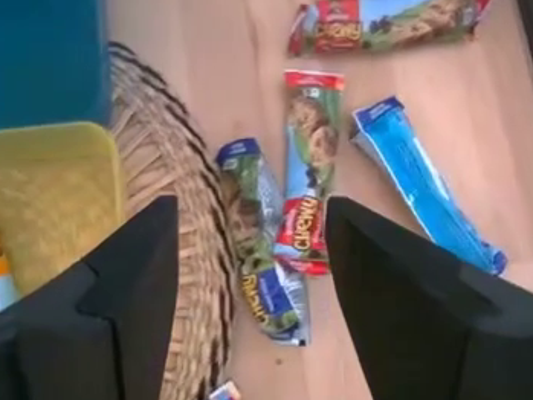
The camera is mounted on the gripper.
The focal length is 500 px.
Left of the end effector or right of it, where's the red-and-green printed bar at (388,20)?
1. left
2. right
2
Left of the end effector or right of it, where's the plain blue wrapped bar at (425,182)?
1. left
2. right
2
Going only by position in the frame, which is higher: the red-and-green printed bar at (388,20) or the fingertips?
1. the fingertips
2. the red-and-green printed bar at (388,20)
2
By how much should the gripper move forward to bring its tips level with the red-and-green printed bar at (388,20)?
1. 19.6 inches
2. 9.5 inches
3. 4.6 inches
2
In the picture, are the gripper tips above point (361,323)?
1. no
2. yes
2
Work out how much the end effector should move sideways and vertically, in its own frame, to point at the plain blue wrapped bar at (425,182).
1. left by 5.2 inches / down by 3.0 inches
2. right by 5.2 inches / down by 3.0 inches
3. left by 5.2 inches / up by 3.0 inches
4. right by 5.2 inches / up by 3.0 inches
2
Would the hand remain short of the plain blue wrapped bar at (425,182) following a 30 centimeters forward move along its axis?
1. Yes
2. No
2
